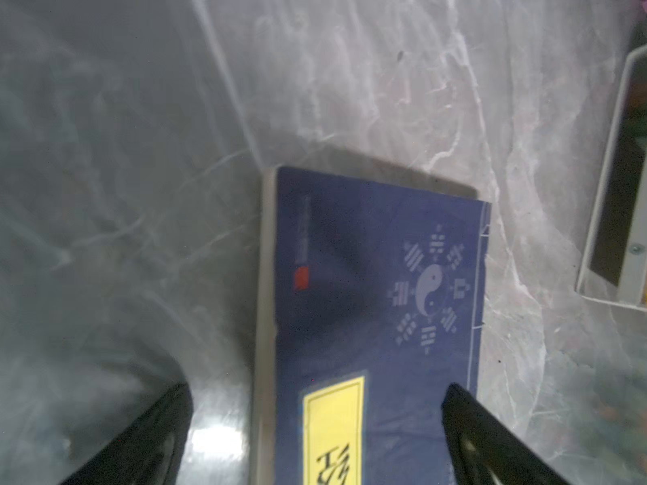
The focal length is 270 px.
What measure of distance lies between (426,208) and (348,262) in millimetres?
49

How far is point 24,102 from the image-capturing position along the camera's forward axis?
7.4 centimetres

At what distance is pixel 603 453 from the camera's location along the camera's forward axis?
0.924ft

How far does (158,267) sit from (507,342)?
0.708 ft

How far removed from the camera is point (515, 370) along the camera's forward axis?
0.643 ft

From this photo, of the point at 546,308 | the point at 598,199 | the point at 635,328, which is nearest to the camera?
the point at 546,308

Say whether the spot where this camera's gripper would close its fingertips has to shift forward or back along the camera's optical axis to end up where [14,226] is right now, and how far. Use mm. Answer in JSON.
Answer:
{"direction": "back", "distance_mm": 19}

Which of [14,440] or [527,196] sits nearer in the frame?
[14,440]

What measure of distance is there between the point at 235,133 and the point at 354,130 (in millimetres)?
53

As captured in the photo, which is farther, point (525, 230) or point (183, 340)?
point (525, 230)

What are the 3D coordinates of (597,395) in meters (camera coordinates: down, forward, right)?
(0.138, 0.265, 0.265)

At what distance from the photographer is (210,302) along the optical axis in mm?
99

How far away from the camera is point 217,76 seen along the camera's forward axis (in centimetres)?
9.6

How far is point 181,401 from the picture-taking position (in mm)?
86

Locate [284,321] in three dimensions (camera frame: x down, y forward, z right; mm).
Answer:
(26, 94, -14)

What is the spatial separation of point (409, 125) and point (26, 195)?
5.80 inches

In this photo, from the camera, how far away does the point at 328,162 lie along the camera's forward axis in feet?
0.387

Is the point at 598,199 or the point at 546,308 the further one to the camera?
the point at 598,199

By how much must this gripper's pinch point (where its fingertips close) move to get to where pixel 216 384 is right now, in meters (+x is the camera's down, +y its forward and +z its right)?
(-0.001, 0.008, -0.038)

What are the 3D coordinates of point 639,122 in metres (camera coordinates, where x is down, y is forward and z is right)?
(-0.092, 0.227, 0.258)

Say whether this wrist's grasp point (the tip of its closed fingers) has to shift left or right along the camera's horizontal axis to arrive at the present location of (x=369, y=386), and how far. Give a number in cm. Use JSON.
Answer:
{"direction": "right", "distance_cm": 2.3}

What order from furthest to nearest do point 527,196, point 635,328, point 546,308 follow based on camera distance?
1. point 635,328
2. point 546,308
3. point 527,196

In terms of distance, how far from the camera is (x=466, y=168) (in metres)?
0.159

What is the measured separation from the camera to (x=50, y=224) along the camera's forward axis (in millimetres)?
78

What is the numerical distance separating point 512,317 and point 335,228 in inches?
6.43

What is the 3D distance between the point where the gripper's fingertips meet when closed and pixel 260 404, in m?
0.020
